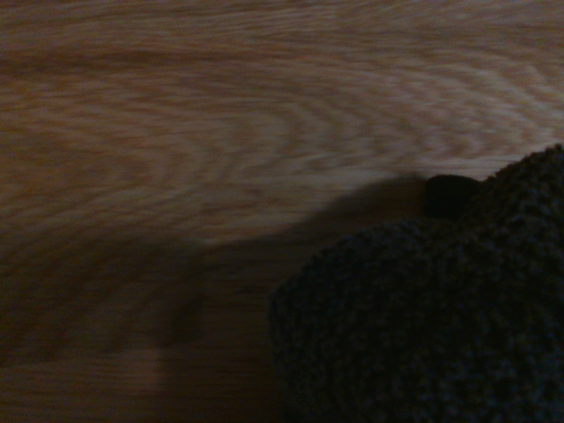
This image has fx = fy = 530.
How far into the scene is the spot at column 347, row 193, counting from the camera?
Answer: 7 in
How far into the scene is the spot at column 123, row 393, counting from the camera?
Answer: 6 in
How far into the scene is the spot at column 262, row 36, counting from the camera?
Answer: 7 in
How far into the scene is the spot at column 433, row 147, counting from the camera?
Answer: 7 in
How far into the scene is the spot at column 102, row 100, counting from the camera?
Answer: 7 in
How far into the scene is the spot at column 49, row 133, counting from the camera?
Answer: 7 in
